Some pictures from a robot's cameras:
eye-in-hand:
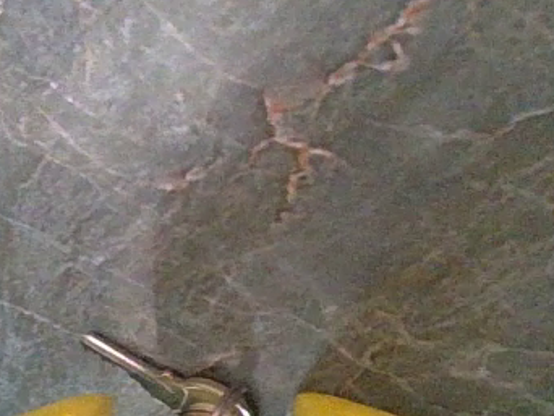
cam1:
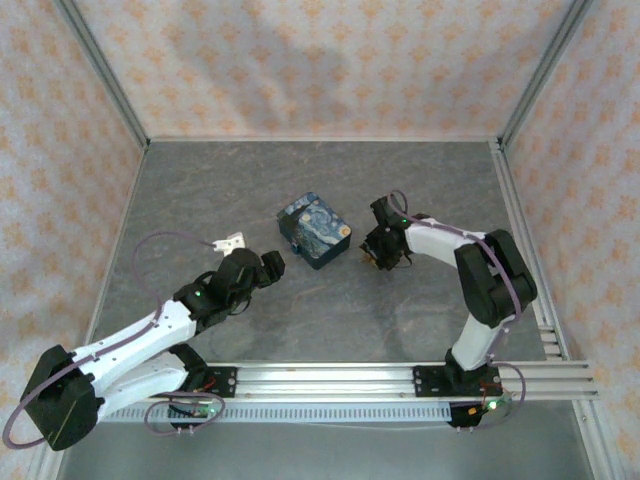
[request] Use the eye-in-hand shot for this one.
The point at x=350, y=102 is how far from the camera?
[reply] 7.0 centimetres.
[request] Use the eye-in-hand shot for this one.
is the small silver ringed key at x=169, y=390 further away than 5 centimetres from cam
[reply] Yes.
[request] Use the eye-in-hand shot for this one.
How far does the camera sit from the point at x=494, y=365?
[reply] 8.1 centimetres.
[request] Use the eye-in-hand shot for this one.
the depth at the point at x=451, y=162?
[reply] 7.0 centimetres.
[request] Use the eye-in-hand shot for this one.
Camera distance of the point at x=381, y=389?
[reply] 8.7 centimetres.
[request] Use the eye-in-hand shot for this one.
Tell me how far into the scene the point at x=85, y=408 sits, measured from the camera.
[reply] 8.2 centimetres.
